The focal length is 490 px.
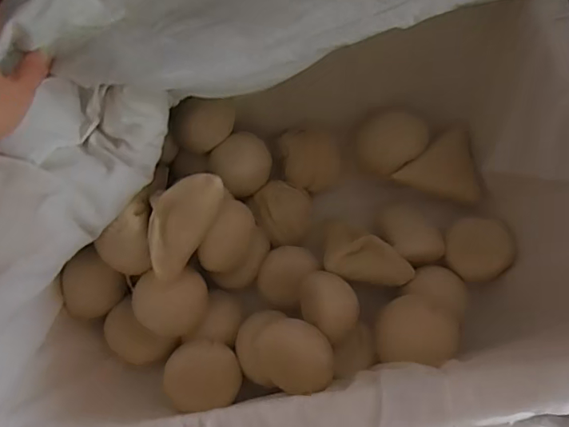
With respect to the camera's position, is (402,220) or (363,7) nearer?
(363,7)

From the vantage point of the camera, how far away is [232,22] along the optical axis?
439 mm

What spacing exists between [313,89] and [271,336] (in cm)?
30.8

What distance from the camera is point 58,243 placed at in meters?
0.430

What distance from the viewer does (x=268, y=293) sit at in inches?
22.43

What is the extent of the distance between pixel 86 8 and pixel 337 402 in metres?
0.395

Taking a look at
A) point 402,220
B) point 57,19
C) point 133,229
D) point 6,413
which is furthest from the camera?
point 402,220

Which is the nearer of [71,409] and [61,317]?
[71,409]

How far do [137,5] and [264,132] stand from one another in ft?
0.751

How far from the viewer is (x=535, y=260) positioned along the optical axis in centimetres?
51.9

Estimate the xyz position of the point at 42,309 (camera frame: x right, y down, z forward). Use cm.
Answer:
(-21.6, 8.6, 43.6)

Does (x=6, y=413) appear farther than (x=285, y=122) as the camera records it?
No

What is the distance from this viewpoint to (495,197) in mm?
576

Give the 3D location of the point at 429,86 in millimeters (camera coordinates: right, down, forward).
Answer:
(177, -154, 593)

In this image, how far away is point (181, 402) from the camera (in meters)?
0.500

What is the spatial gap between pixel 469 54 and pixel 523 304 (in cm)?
28.8

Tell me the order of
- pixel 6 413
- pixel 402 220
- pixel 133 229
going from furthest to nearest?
pixel 402 220
pixel 133 229
pixel 6 413

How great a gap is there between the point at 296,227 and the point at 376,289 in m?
0.121

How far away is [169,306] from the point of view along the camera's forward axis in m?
0.524

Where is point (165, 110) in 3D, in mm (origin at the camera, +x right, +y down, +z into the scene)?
(-123, -106, 505)

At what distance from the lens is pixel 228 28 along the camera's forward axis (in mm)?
440

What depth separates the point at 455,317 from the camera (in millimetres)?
504

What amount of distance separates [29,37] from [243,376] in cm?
39.1
